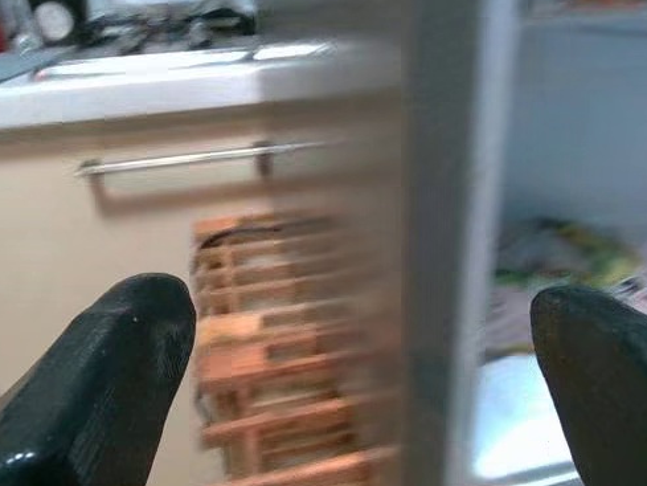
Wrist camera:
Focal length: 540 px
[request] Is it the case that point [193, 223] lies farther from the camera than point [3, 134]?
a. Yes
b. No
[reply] a
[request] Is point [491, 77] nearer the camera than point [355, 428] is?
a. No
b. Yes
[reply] b
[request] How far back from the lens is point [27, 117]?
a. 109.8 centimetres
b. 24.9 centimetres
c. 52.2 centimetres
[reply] c
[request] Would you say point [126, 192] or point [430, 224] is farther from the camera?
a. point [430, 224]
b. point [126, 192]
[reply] b
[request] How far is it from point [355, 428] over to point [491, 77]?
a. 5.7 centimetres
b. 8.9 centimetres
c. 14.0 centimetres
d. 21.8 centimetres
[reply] d
